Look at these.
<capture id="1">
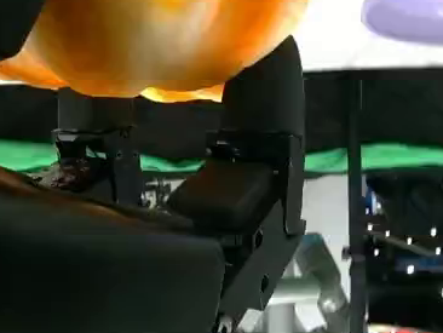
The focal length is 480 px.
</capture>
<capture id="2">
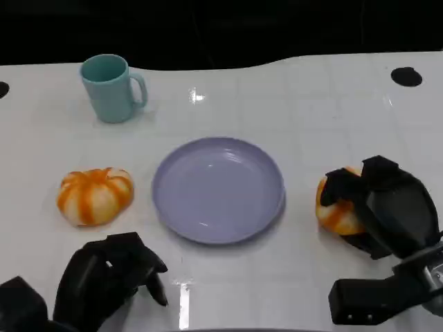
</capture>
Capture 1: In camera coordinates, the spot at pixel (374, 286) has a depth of 5.947 m.
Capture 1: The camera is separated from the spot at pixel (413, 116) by 0.850 m.
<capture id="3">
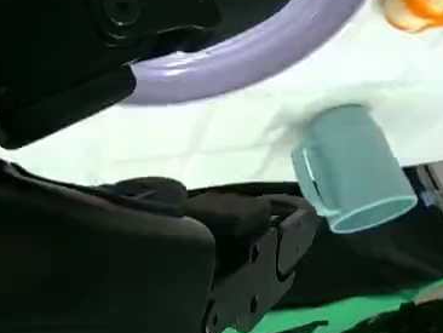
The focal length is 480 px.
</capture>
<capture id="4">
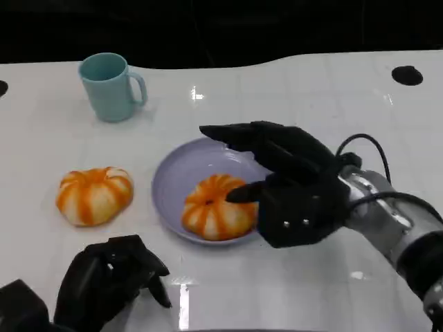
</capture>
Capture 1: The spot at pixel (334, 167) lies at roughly 0.932 m from the camera.
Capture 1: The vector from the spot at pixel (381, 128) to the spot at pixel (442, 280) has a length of 5.311 m.
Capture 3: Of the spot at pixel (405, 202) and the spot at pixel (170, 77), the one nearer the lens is the spot at pixel (170, 77).
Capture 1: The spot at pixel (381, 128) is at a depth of 0.856 m.
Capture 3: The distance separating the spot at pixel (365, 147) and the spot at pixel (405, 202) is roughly 0.064 m.
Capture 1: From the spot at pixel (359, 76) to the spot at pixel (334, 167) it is 0.189 m.
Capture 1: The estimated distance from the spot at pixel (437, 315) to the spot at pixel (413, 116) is 5.398 m.
